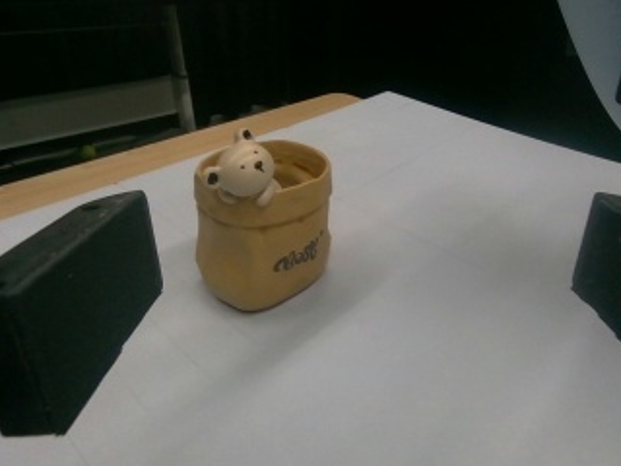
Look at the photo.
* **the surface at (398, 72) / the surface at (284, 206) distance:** 1.366 meters
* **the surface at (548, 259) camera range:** 0.300 meters
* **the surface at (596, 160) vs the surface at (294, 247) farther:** the surface at (596, 160)
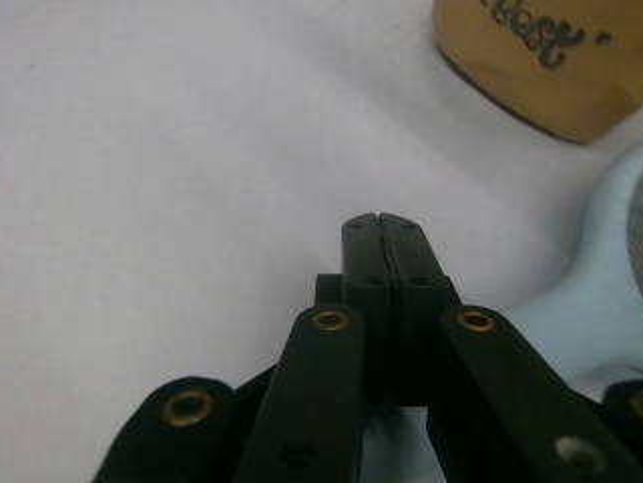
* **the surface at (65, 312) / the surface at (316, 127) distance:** 0.090 meters
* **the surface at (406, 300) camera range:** 0.076 meters
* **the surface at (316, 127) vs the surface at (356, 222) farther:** the surface at (316, 127)
